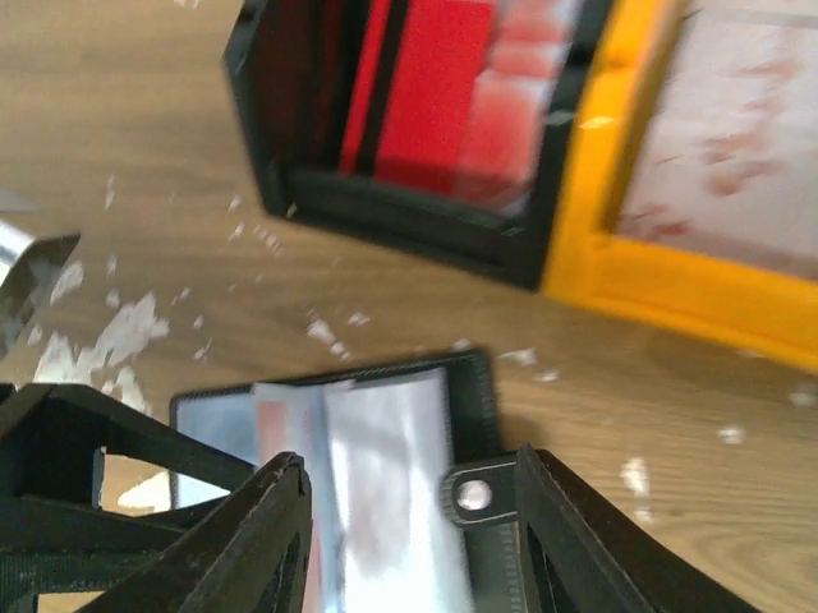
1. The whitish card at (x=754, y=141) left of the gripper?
no
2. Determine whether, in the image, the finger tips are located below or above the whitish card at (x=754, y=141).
below
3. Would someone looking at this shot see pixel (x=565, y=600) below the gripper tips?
yes
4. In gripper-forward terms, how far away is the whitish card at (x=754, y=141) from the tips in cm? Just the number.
10.9
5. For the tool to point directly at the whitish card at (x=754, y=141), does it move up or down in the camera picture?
up
